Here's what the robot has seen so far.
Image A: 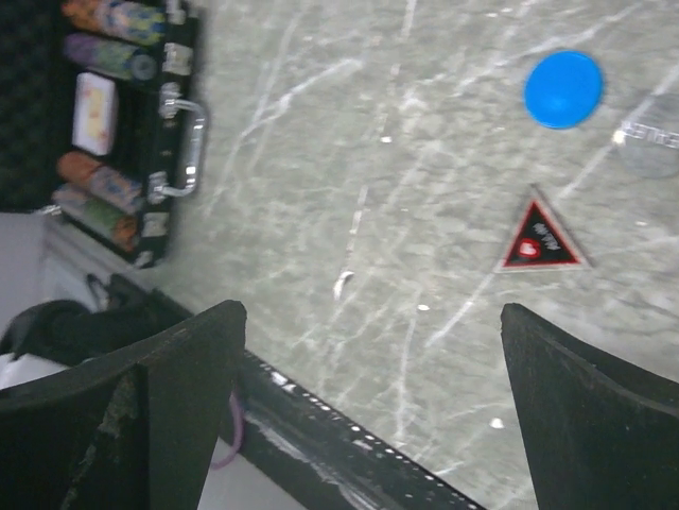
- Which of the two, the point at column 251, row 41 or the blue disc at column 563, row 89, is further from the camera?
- The point at column 251, row 41.
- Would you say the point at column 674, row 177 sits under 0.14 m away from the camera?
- No.
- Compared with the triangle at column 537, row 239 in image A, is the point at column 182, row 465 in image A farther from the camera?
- No.
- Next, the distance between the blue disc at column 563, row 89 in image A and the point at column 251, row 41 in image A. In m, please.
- 0.310 m.
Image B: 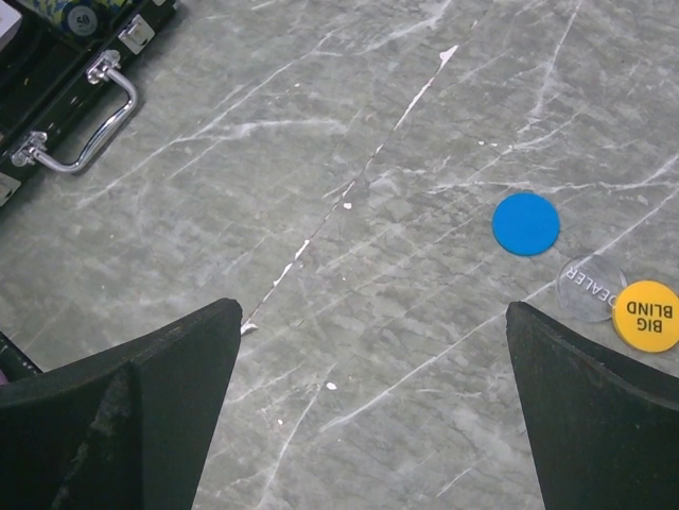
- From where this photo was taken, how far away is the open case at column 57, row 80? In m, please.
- 0.425 m.
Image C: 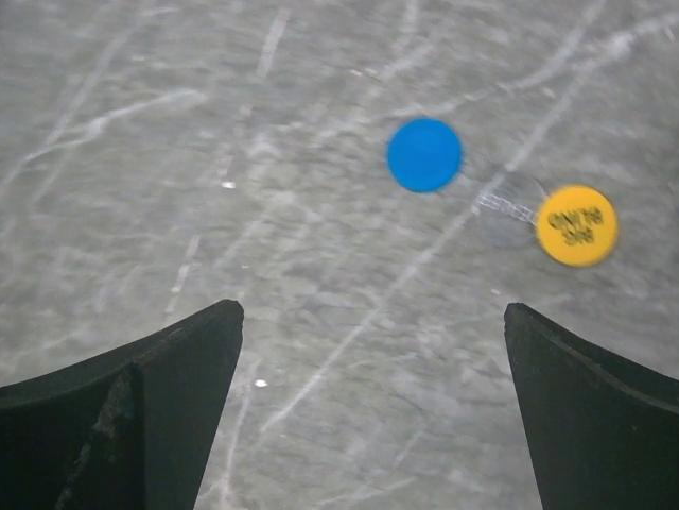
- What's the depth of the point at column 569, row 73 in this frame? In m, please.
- 0.289 m.
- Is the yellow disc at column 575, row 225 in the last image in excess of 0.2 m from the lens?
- Yes.
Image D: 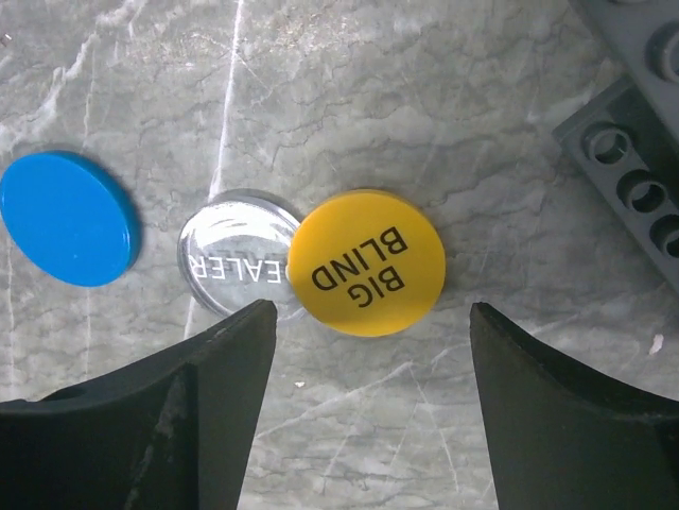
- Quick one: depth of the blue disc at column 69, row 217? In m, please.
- 0.171 m.
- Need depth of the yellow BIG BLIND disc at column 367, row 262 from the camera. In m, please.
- 0.145 m.
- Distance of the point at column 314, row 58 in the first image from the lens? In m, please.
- 0.420 m.
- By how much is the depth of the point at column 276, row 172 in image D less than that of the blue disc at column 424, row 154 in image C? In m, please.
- 0.157 m.
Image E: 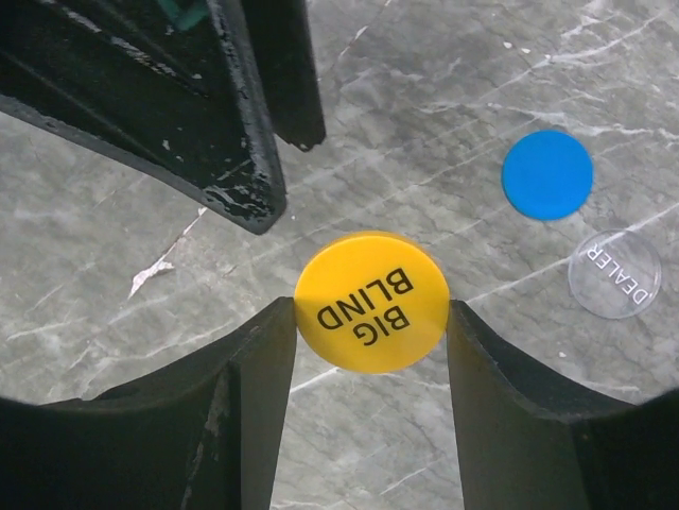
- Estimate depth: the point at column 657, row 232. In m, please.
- 0.242 m.
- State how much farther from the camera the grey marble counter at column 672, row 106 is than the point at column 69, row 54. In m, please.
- 0.142 m.
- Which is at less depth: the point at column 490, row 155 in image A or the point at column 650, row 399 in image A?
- The point at column 650, row 399 in image A.
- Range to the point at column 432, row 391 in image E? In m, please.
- 0.263 m.
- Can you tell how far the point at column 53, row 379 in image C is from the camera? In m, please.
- 0.090 m.
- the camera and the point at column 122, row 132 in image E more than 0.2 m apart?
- No.
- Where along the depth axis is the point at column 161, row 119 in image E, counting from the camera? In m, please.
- 0.103 m.
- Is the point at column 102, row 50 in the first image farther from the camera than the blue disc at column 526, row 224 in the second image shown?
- Yes.
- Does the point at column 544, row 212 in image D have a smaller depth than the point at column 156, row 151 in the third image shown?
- Yes.
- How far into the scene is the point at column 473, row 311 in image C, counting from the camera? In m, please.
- 0.294 m.
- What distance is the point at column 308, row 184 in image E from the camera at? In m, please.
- 0.272 m.
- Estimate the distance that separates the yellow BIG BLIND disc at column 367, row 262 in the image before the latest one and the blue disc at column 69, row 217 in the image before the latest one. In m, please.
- 0.107 m.
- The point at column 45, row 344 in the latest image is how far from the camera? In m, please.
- 0.299 m.
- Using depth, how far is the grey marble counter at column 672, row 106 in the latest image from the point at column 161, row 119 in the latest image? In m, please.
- 0.269 m.
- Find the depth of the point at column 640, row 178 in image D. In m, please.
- 0.101 m.
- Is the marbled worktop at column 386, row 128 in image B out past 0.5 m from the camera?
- No.
